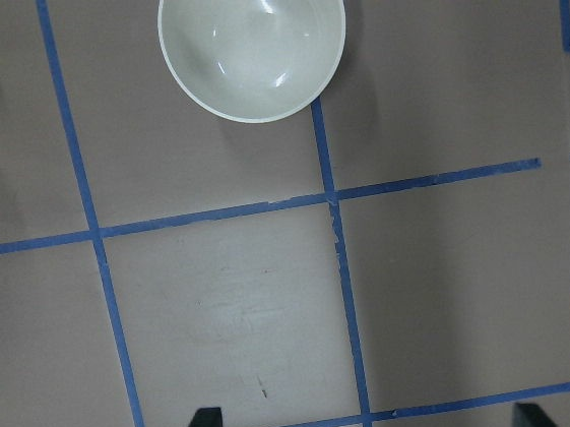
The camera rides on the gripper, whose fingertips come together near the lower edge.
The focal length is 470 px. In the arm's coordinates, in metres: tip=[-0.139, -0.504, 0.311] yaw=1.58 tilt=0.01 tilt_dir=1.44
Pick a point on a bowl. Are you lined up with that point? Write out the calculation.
Bowl: pixel (254, 60)
Where the gripper would land: (340, 266)
Error right in the picture ≈ -0.077 m
Error up in the picture ≈ 0.202 m
Picture right, in the arm's axes = (cos(yaw), sin(yaw)) = (cos(1.58), sin(1.58)) = (-0.009, 1.000)
Picture up, in the arm's axes = (-sin(yaw), cos(yaw)) = (-1.000, -0.009)
Move = error right × picture right + error up × picture up = -0.077 × (-0.009, 1.000) + 0.202 × (-1.000, -0.009) = (-0.201, -0.079) m
Target = tip + move = (-0.139, -0.504) + (-0.201, -0.079) = (-0.340, -0.583) m
Distance to move = √((-0.201)² + (-0.079)²) = 0.216 m
Lined up (within 0.02 m)? 0.216 ≥ 0.02, so no
